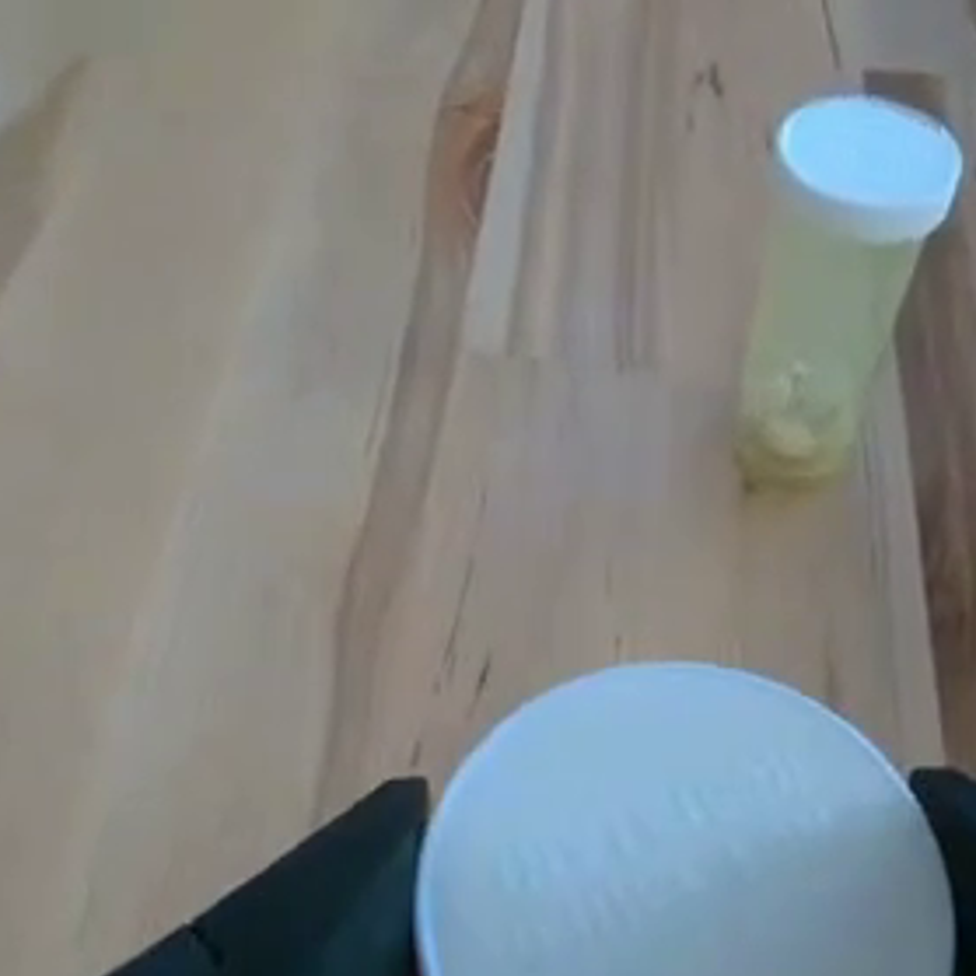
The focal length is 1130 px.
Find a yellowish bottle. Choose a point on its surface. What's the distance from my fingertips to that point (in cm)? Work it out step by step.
Where the fingertips would meet: pixel (678, 825), depth ≈ 10.9 cm
Yellowish bottle: pixel (830, 292), depth ≈ 17.3 cm
Forward = object depth - fingertip depth = 17.3 - 10.9 = 6.4 cm
Right of the fingertips ≈ 3.0 cm
Down from the fingertips ≈ -7.1 cm
Distance = sqrt(forward^2 + right^2 + down^2) = sqrt(6.4^2 + 3.0^2 + (-7.1)^2) = 10.0 cm
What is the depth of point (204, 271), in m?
0.23
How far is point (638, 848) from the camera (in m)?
0.09
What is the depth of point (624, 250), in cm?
24.3
